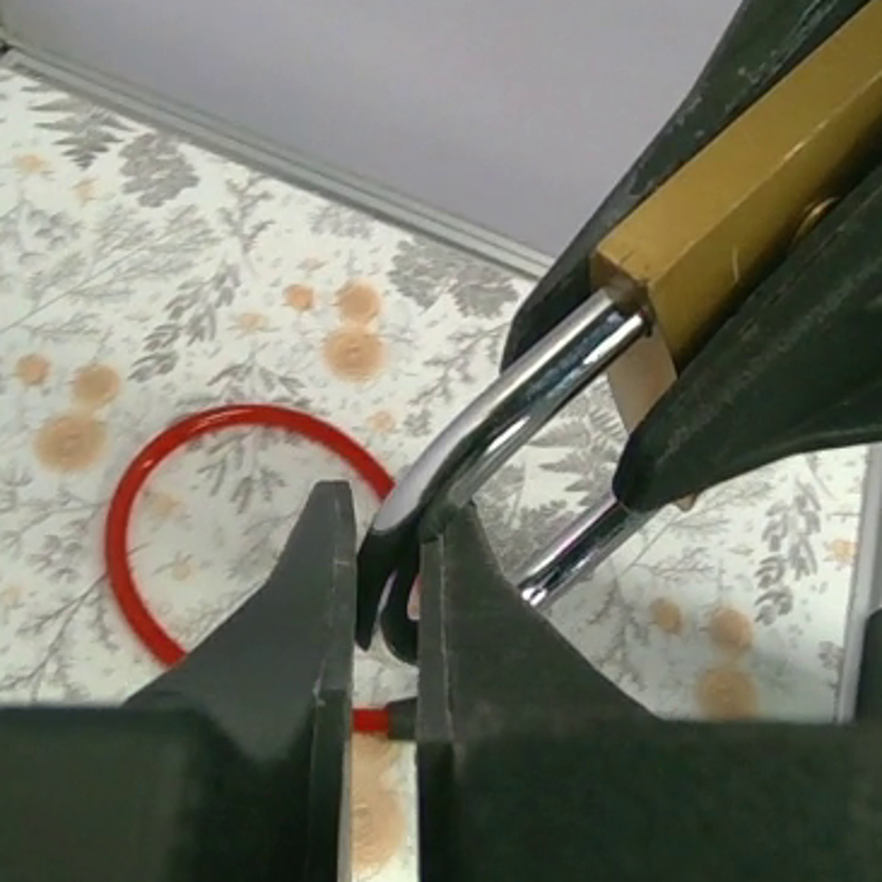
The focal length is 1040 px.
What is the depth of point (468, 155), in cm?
74.3
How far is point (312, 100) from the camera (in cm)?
75.5
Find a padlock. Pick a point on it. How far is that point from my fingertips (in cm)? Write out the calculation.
Where the fingertips would meet: at (397, 496), depth ≈ 14.9 cm
Padlock: at (709, 232), depth ≈ 12.7 cm
Forward = object depth − fingertip depth = 12.7 − 14.9 = -2.2 cm
Right of the fingertips ≈ 3.9 cm
Down from the fingertips ≈ -3.5 cm
Distance = √(forward² + right² + down²) = √((-2.2)² + 3.9² + (-3.5)²) = 5.7 cm
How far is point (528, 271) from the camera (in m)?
0.744
